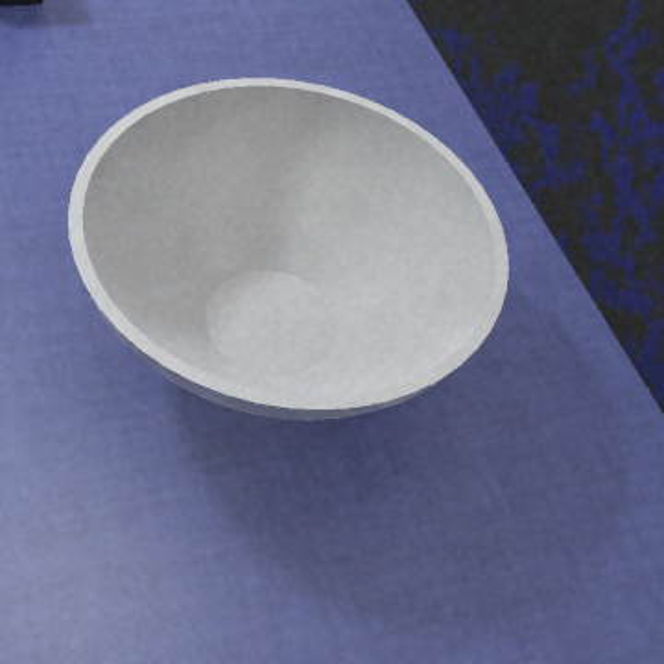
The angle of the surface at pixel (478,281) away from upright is 23°.
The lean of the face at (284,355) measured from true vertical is 90°.
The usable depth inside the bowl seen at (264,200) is 5.7 cm.
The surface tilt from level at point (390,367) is 48°.
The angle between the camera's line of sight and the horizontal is 51°.
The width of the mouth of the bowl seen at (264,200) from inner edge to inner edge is 14.4 cm.
